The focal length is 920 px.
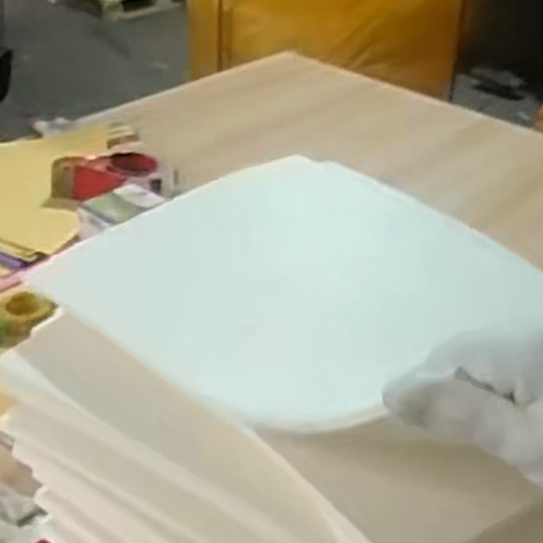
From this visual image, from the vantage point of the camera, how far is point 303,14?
93.30 inches

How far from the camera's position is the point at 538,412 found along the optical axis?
0.364m

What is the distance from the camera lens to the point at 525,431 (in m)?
0.365

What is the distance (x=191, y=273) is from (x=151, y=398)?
15.3 cm

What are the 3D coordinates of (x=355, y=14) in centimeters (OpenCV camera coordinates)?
(19.8, -60.1, 228.0)

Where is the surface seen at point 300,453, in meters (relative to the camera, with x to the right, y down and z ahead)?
(0.015, 0.092, 0.458)

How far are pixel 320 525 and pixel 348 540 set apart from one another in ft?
0.059

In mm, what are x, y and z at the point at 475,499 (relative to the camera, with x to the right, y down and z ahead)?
(94, 105, 416)

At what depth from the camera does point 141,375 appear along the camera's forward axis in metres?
0.509

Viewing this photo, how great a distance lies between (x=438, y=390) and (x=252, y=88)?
5.008 ft

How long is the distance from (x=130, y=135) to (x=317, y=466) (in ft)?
3.958

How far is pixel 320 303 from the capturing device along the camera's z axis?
0.630m

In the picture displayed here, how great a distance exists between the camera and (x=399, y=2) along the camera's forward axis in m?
2.319

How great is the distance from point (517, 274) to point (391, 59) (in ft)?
6.267

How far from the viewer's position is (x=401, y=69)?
2517mm

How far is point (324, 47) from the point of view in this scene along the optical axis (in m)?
2.348

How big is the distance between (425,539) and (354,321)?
0.224m

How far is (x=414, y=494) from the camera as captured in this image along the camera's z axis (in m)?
0.429
